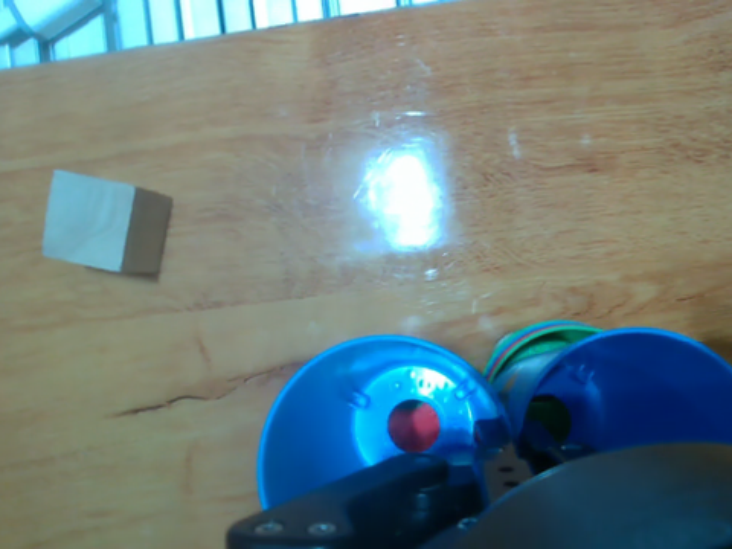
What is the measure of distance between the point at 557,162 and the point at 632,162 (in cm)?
4.3

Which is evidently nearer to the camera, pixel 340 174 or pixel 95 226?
pixel 95 226

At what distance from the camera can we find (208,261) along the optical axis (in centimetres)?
43.2

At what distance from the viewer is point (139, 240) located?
1.310 feet

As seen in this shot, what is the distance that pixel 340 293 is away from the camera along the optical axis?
0.423 m

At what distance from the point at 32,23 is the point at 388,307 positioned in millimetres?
272

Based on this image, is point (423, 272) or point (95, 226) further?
point (423, 272)

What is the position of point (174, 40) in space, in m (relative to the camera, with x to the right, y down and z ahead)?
(-0.119, -0.146, 0.436)

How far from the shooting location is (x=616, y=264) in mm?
405

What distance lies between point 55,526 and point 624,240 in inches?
15.50

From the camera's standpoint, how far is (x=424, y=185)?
1.369 feet

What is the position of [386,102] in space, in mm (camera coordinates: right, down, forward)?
(13, -104, 420)

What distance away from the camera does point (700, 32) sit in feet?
1.310

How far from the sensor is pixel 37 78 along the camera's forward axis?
1.455 feet

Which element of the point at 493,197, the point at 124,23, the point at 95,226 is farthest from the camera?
the point at 124,23

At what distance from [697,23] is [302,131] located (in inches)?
9.53

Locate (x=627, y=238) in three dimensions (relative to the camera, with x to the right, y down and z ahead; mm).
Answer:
(155, -21, 404)

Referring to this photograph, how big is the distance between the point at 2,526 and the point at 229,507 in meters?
0.148

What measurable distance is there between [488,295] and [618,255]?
80 millimetres

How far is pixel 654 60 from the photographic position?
402mm

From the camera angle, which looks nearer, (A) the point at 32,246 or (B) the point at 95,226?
(B) the point at 95,226

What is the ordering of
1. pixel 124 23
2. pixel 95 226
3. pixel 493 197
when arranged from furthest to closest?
pixel 124 23 > pixel 493 197 > pixel 95 226

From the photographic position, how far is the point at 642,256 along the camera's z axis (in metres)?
0.403
